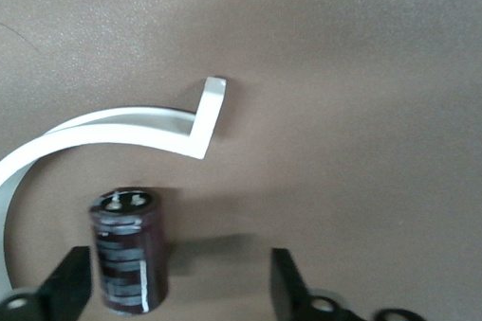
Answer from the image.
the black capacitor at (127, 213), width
2.6 centimeters
